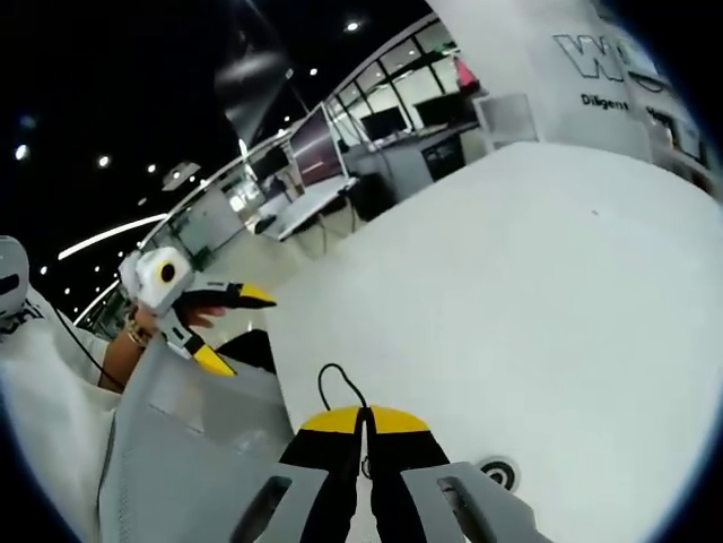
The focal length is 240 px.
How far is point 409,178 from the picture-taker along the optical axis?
83.88 inches

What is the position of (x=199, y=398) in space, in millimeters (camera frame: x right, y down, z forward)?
(-196, 129, 212)

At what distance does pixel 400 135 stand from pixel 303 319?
2729 mm

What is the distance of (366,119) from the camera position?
216.2 centimetres

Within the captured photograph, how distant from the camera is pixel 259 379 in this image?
0.311 metres

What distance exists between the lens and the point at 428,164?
187.6cm

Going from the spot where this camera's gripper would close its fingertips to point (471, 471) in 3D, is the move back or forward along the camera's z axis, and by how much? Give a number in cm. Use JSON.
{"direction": "back", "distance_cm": 7.8}

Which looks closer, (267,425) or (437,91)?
(267,425)

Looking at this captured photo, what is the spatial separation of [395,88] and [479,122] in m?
2.235

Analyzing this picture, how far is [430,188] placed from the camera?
644 mm

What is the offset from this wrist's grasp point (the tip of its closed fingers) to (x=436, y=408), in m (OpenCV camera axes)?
(0.064, 0.051, 0.073)

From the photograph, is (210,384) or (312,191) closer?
(210,384)

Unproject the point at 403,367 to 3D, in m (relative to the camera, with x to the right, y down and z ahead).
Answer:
(0.044, 0.086, 0.253)

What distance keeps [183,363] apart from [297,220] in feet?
1.402

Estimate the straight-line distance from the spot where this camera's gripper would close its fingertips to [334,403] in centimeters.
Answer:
14.9

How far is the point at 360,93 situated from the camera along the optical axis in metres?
3.479

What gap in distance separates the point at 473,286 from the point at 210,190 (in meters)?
5.533

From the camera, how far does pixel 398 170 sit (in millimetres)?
2147

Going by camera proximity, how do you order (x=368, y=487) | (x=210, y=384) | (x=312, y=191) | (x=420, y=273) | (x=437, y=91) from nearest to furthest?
(x=368, y=487) → (x=210, y=384) → (x=420, y=273) → (x=312, y=191) → (x=437, y=91)

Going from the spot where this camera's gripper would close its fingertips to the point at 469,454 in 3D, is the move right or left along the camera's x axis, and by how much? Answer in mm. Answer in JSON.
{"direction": "right", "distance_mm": 84}

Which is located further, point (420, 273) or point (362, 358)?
point (420, 273)

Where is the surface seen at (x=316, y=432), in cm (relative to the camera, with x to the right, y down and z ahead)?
(-1.7, 5.2, 7.4)

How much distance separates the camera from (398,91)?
117.03 inches

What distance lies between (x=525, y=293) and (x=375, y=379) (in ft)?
0.684

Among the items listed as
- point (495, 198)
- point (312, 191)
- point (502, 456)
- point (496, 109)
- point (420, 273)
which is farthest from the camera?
point (496, 109)

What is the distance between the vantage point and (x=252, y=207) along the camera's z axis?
4.736 m

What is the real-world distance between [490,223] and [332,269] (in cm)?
33.3
